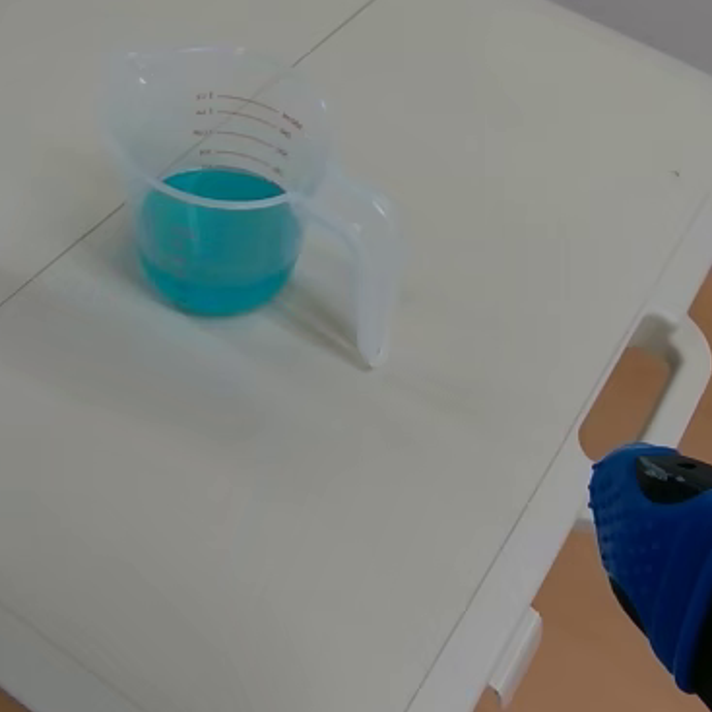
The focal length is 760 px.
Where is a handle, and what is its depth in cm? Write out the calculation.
Position in the image: (352, 208)
Opposite edges: (336, 169), (391, 321)
Span in the image = √((391 - 336)² + (321 - 169)²) = 162 px
Real span ≈ 7.2 cm
Distance = focal length × real span / span in the image = 760 × 7.2 / 162 = 33.8 cm
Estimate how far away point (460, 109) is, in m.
0.471
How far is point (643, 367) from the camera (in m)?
0.402
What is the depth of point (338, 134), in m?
0.445
